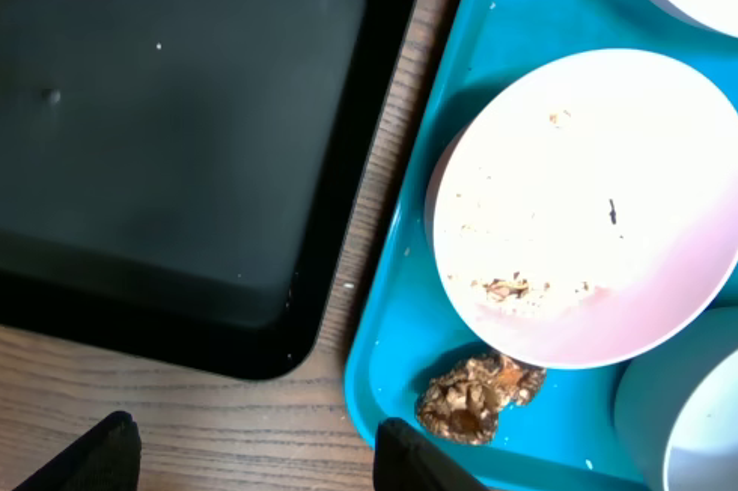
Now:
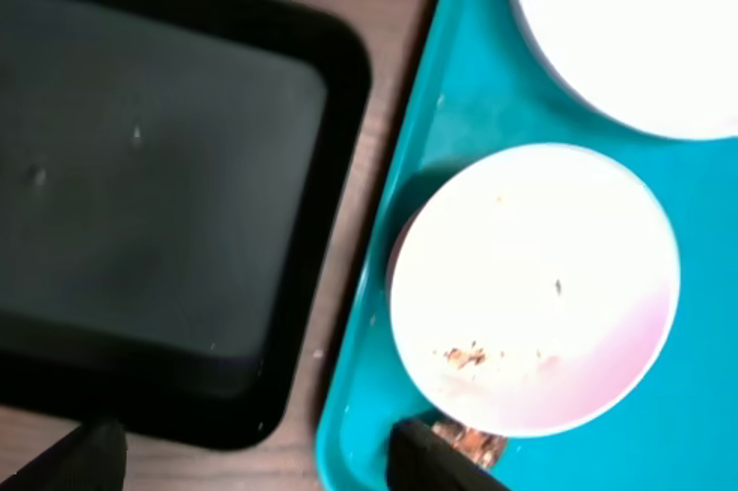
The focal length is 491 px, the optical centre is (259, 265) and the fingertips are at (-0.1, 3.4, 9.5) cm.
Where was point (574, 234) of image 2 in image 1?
[636, 154]
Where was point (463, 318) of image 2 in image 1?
[507, 248]
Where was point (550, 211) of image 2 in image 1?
[610, 129]
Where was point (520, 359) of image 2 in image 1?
[565, 291]
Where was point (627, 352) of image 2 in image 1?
[688, 283]
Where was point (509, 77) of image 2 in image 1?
out of view
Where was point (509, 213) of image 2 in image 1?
[564, 132]
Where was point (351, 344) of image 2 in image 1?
[384, 276]
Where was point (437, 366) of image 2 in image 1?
[476, 298]
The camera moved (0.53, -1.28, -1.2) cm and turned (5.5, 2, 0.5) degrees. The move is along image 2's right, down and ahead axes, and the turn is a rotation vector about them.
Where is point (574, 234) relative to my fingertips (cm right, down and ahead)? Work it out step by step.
Same point in image 1: (636, 154)
Lens distortion: small
With the camera's turn undone = (636, 154) rotated by (-5.5, -2, -0.5) degrees = (603, 202)
Shift in y = 202 - 234 = -32 px
Pixels from centre = 202 - 265 = -63 px
Depth = (focal length × move down - pixels from centre × move ahead) / shift = (491 × (-1.28) - (-63) × (-1.2)) / (-32) = (-628.48 - 75.6) / (-32) = -704.08 / (-32) = 22.0 cm
Right of the camera ≈ 14.3 cm
Down from the camera ≈ -1.4 cm
From the fingertips = (right, down, depth) - fingertips = (14.3, -1.4, 22.0) - (-0.1, 3.4, 9.5) = (14.4, -4.8, 12.5) cm
Would closing now pinch that exact spot? no
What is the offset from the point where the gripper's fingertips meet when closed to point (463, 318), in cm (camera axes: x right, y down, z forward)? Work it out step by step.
Same point in image 1: (507, 248)
Lens distortion: small
With the camera's turn undone = (507, 248) rotated by (-5.5, -2, -0.5) degrees = (486, 293)
Shift in y = 293 - 318 = -25 px
Pixels from centre = 293 - 265 = 28 px
Depth = (focal length × move down - pixels from centre × move ahead) / shift = (491 × (-1.28) - 28 × (-1.2)) / (-25) = (-628.48 - (-33.6)) / (-25) = -594.88 / (-25) = 23.8 cm
Right of the camera = (x - centre x) × depth / focal length = (463 - 259) × 23.8 / 491 = 9.9 cm
Down from the camera = (y - centre y) × depth / focal length = (318 - 265) × 23.8 / 491 = 2.6 cm
From the fingertips = (right, down, depth) - fingertips = (9.9, 2.6, 23.8) - (-0.1, 3.4, 9.5) = (10.0, -0.8, 14.3) cm
Would closing now pinch that exact spot? no
